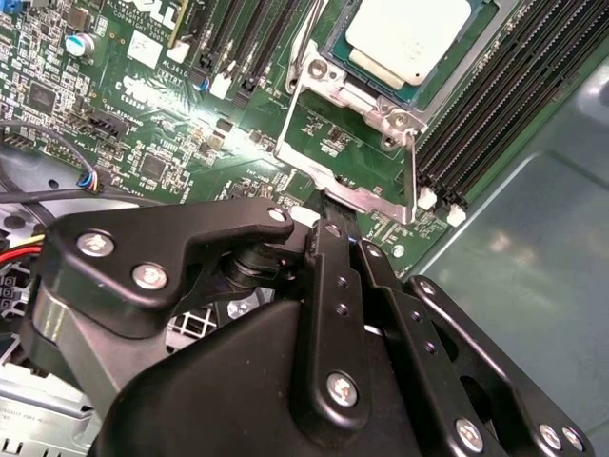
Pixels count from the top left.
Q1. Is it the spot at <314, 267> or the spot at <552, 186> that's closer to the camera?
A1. spot at <314, 267>

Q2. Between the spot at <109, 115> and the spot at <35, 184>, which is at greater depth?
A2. spot at <35, 184>

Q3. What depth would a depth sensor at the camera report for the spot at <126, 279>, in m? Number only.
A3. 0.067

